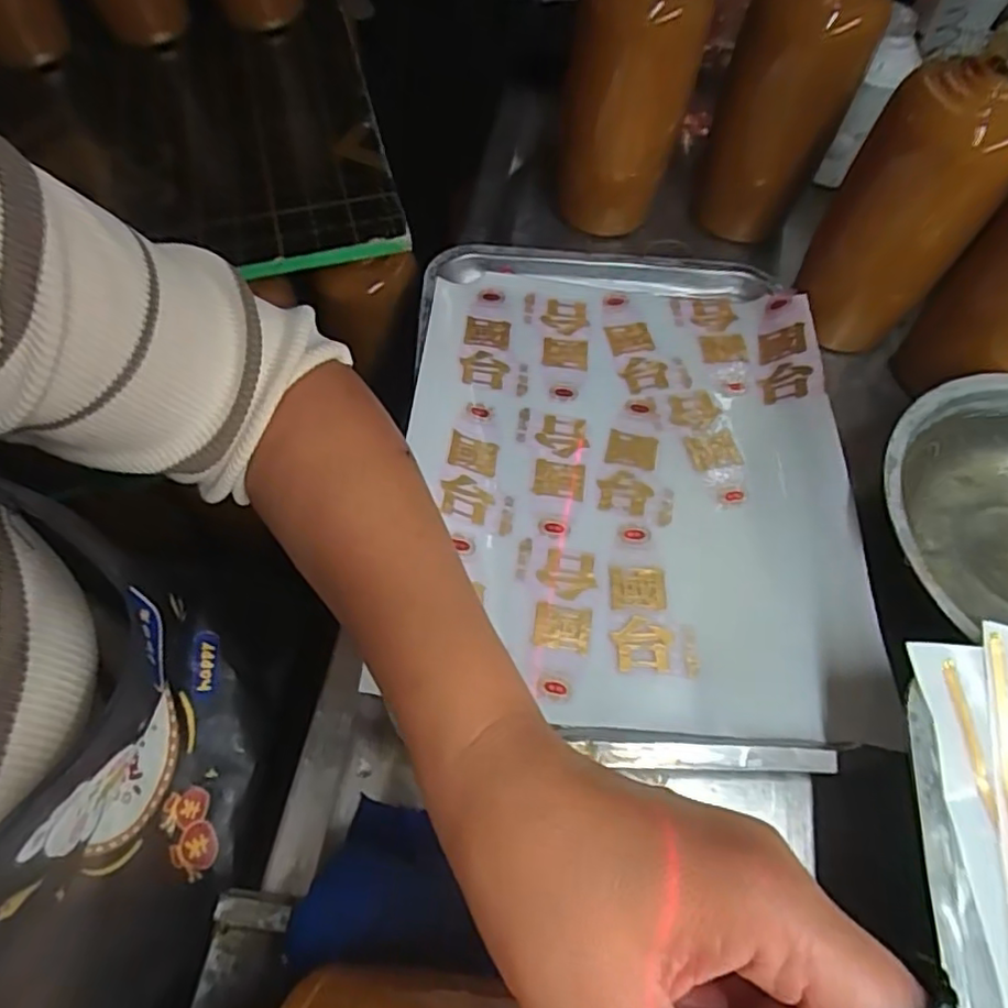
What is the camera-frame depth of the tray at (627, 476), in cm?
40.9
